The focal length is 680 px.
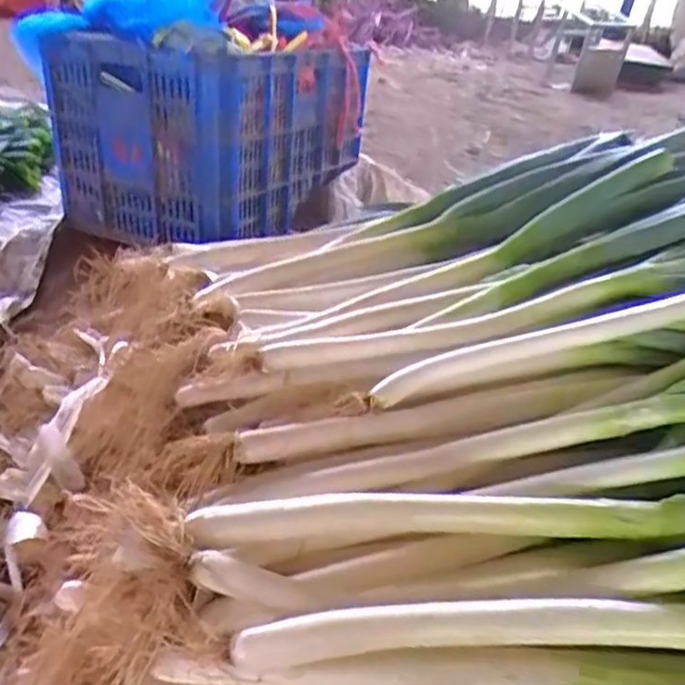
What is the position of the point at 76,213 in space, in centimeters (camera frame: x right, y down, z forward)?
(-50.6, -24.6, 129.0)

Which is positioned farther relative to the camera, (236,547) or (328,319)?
(328,319)

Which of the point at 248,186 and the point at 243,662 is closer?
the point at 243,662

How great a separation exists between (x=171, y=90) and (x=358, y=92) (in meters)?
0.378

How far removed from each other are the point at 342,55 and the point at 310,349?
2.770 ft

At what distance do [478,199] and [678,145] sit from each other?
26.7 centimetres

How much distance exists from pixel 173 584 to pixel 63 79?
103.7 cm

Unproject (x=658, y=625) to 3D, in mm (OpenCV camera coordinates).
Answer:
(198, 177, 426)

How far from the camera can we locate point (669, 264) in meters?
0.660

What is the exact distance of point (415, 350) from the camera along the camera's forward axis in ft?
1.971

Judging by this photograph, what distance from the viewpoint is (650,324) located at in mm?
598

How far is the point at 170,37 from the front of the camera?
1.000m

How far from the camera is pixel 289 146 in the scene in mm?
1237

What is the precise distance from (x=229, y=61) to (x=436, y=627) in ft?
3.058

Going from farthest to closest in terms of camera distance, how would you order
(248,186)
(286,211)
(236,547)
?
(286,211), (248,186), (236,547)

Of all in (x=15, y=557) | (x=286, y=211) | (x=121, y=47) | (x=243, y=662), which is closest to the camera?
(x=243, y=662)

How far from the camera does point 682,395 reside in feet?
1.776

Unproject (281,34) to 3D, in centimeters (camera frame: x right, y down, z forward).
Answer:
(-10.3, -51.8, 115.3)

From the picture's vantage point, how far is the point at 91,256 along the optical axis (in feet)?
2.989

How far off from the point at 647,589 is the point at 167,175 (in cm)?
99.1

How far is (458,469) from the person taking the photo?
0.527m

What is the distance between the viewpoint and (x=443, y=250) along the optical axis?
83.7 centimetres

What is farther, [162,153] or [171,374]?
[162,153]
